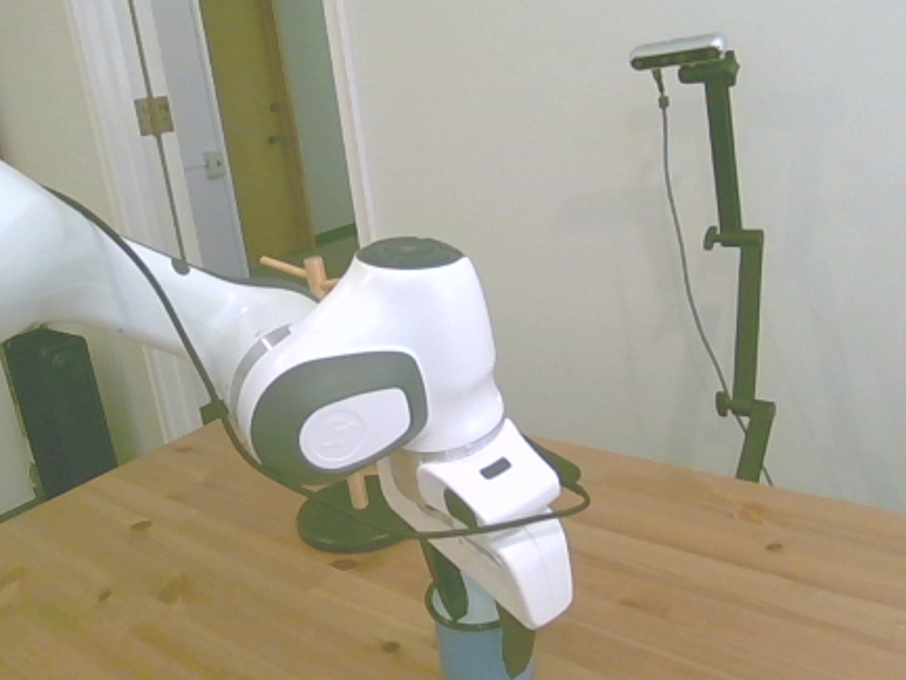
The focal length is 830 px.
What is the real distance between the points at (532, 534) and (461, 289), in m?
0.164
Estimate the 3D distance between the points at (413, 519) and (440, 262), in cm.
24.7
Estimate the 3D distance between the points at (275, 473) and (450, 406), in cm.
11.8
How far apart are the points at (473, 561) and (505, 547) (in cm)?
7.0
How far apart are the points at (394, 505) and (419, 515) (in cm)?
4.4
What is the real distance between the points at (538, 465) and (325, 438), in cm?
15.0
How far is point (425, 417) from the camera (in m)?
0.515
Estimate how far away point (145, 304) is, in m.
0.537
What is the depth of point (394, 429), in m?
0.499
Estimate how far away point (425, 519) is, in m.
0.631
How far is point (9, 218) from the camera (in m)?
0.393
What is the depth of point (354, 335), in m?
0.496
